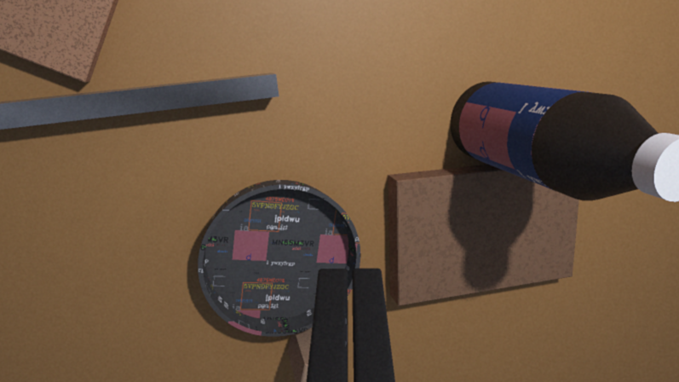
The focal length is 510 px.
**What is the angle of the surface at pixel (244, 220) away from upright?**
Approx. 90 degrees

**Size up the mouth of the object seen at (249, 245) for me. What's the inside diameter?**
Approx. 108 mm

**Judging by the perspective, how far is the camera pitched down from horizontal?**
Approx. 70 degrees

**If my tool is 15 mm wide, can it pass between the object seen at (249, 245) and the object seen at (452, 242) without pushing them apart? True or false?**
True

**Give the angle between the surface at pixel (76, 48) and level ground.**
Approx. 0 degrees

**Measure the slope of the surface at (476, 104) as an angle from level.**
Approx. 90 degrees

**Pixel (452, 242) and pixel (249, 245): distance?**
Approx. 154 mm

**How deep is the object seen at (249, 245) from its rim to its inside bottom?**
Approx. 17 mm

